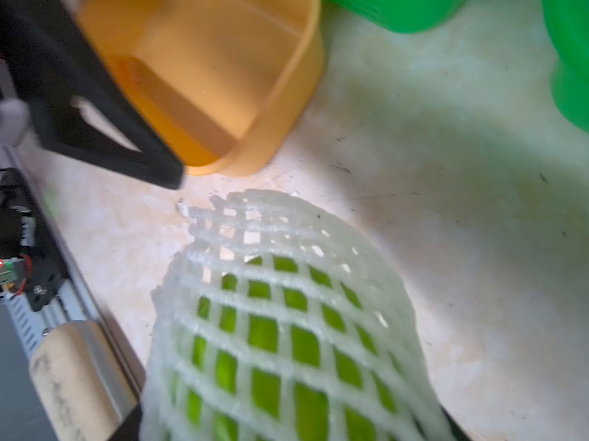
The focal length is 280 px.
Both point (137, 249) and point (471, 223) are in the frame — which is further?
point (137, 249)

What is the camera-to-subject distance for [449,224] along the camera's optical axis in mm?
206

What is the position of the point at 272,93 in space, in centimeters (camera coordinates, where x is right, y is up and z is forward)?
(-1.5, 7.9, 18.6)

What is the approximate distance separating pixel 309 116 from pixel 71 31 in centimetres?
17.9

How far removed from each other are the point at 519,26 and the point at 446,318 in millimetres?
195

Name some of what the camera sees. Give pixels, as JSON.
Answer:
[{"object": "custard apple", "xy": [265, 358]}]

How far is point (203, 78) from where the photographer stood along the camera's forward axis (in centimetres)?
28.5

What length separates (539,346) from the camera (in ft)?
0.608

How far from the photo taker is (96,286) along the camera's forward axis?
0.316 metres

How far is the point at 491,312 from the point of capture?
19.4cm

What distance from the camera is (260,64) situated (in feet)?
0.866

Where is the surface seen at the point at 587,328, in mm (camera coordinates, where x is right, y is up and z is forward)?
(173, -60, 179)

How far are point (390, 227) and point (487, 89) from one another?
11.2cm

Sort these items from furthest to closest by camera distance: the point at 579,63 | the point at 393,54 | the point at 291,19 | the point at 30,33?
the point at 291,19 → the point at 393,54 → the point at 579,63 → the point at 30,33

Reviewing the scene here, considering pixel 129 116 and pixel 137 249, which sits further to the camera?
pixel 137 249

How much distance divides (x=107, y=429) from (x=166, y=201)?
0.197m

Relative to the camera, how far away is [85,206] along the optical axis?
0.335 metres

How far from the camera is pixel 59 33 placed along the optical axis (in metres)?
0.093
